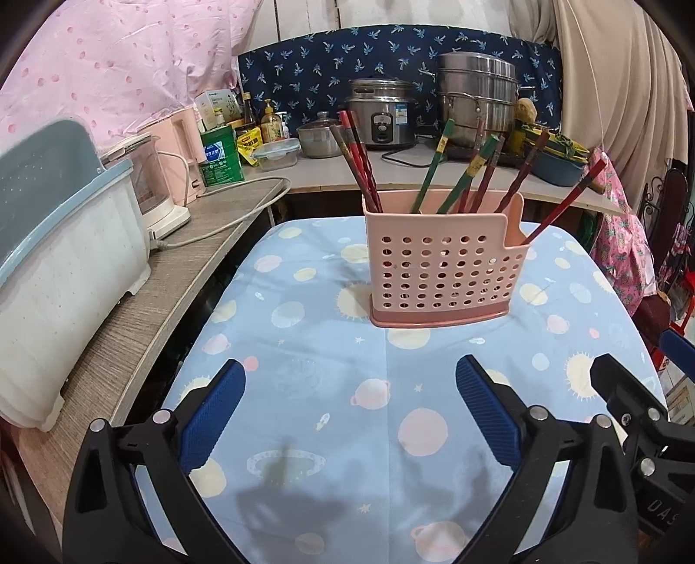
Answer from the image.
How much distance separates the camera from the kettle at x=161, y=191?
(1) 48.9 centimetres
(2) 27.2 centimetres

(1)

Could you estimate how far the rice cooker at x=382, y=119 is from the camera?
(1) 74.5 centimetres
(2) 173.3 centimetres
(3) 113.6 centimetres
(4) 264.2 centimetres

(1)

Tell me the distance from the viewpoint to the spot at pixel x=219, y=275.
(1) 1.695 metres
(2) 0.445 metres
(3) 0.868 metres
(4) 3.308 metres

(2)

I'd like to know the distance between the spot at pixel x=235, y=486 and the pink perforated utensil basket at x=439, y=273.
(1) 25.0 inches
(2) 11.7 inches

(2)

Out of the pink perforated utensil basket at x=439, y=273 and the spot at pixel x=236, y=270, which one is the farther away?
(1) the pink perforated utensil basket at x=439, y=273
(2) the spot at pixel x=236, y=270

(2)

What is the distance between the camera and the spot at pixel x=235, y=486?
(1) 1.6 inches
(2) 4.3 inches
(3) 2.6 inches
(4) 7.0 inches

(4)

